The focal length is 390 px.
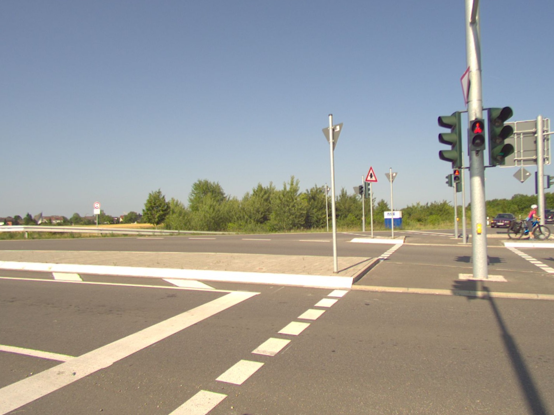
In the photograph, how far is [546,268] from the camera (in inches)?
368

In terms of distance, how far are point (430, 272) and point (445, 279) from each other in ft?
3.58

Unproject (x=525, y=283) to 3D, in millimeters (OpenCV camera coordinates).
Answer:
(4603, 1365, 7136)

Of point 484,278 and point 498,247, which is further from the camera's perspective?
point 498,247

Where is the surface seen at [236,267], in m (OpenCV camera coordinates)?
(-0.94, 1.38, 9.15)

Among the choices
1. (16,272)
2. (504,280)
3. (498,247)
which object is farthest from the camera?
(498,247)

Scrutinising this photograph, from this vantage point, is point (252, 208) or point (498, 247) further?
point (252, 208)

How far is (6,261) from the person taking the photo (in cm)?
1144

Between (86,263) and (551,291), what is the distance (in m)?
10.5

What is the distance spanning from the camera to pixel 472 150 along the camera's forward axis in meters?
7.91

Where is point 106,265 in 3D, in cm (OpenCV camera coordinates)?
(-439, 145, 1001)

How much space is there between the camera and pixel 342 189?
51.8 meters

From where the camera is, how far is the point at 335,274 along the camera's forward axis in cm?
782

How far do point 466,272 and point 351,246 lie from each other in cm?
773

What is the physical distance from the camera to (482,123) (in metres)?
7.66

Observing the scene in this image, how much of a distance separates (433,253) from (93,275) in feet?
35.4

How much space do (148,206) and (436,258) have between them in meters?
31.5

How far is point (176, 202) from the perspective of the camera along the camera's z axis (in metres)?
49.5

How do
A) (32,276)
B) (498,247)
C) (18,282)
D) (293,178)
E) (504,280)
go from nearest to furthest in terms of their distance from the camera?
(504,280)
(18,282)
(32,276)
(498,247)
(293,178)

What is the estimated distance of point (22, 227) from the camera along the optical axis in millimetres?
21798

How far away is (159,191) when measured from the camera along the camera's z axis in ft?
130

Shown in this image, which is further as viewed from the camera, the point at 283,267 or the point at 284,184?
the point at 284,184

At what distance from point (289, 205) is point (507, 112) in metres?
30.1
